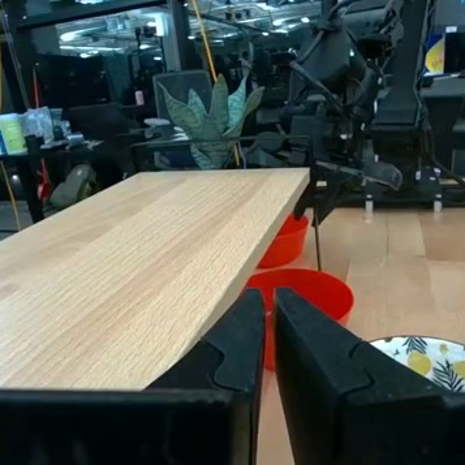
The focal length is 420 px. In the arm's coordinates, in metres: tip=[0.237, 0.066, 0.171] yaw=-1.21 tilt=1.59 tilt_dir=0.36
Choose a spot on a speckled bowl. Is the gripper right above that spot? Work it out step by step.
Speckled bowl: pixel (450, 364)
Going straight down, the gripper lands at: (278, 442)
Error right in the picture ≈ 0.131 m
Error up in the picture ≈ 0.152 m
Picture right, in the arm's axes = (cos(yaw), sin(yaw)) = (cos(-1.21), sin(-1.21)) = (0.353, -0.936)
Picture up, in the arm's axes = (-sin(yaw), cos(yaw)) = (0.936, 0.353)
Move = error right × picture right + error up × picture up = 0.131 × (0.353, -0.936) + 0.152 × (0.936, 0.353) = (0.189, -0.069) m
Goal = tip + move = (0.237, 0.066) + (0.189, -0.069) = (0.426, -0.003) m
Distance to move = √(0.189² + (-0.069)²) = 0.201 m
Lined up (within 0.02 m)? 0.201 ≥ 0.02, so no
